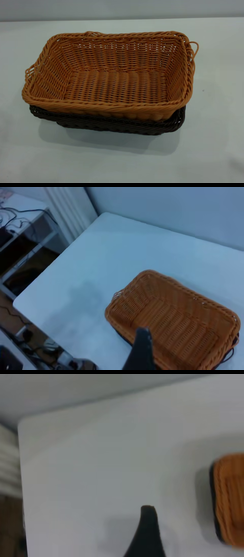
What is the depth value of the brown basket at (179, 320)? Give it in centimetres.
Answer:
around 64.9 cm
How long would a straight line from point (177, 267) to point (149, 315) be? Give it in centimetres.
Answer:
around 22.2 cm
Report the depth value at point (232, 360). Give it in centimetres.
Answer:
around 59.1 cm
how far apart the brown basket at (179, 320) and point (57, 330)
Give it in centimetres.
Answer:
around 41.4 cm
